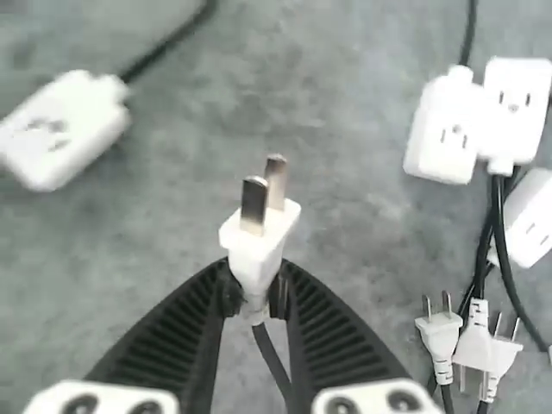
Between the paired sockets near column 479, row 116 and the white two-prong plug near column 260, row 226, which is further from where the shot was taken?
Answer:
the paired sockets
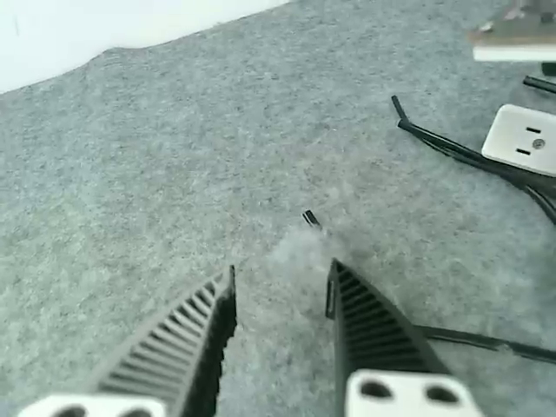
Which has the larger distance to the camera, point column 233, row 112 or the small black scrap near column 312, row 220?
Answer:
point column 233, row 112
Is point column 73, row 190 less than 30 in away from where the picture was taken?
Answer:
yes
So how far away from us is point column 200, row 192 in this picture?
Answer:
approx. 10.2 in
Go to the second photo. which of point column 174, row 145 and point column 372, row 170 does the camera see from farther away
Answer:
point column 174, row 145
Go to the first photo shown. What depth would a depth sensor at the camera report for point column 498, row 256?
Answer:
approx. 8.2 in
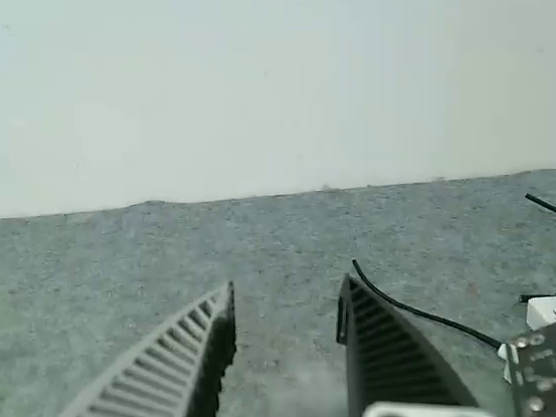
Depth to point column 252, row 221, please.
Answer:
approx. 17.3 in
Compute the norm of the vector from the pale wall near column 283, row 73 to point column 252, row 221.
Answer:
approx. 5.6 in
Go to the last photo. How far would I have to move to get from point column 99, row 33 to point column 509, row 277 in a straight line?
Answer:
approx. 15.5 in
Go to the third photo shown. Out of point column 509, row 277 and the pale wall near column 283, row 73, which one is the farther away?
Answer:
the pale wall near column 283, row 73
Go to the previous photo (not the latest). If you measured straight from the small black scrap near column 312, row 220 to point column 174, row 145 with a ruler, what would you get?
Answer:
approx. 5.3 in
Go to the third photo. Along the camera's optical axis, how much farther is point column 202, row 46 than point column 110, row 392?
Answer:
approx. 12.7 in
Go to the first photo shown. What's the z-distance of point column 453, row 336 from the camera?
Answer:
approx. 8.4 in
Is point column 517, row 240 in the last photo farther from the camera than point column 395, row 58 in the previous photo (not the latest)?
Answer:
yes
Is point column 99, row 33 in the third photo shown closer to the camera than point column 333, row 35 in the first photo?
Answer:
no
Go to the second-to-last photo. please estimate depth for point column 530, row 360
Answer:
approx. 6.6 in
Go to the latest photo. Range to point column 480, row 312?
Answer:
approx. 12.6 in
